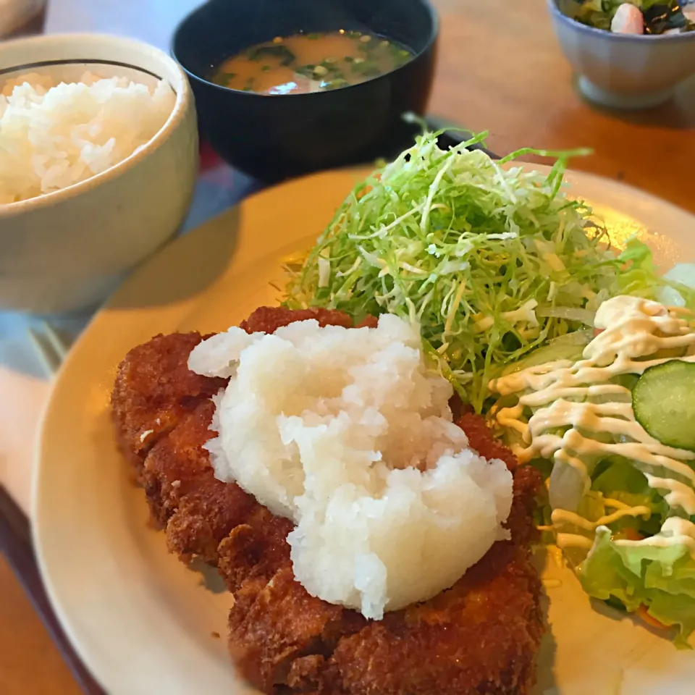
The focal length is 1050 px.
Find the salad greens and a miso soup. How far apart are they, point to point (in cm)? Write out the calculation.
Salad greens: at (468, 257), depth ≈ 36.3 cm
Miso soup: at (310, 62), depth ≈ 43.7 cm
Difference across the image ≈ 10.5 cm
Depth difference = 43.7 − 36.3 = 7.4 cm
Total distance = √(difference across the image² + depth difference²) = √(10.5² + 7.4²) = 12.8 cm
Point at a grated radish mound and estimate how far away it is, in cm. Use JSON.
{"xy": [355, 459], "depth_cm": 29.4}
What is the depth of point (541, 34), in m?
0.52
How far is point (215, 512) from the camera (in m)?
0.30
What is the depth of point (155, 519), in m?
0.32
